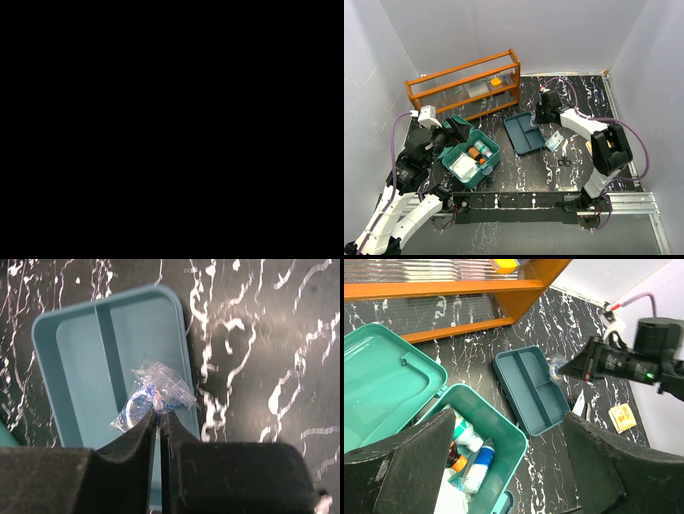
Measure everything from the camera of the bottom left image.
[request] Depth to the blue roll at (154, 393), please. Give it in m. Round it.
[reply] It's about 0.15 m away.
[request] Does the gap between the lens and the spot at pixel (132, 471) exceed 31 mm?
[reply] Yep.
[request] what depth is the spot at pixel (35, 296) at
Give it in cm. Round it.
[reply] I'd say 23 cm.
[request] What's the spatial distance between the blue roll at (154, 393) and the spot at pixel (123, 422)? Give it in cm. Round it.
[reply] That's roughly 4 cm.
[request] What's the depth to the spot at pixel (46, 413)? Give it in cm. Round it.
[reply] About 26 cm from the camera.
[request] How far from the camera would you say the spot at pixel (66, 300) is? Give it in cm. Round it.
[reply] It's 22 cm away.
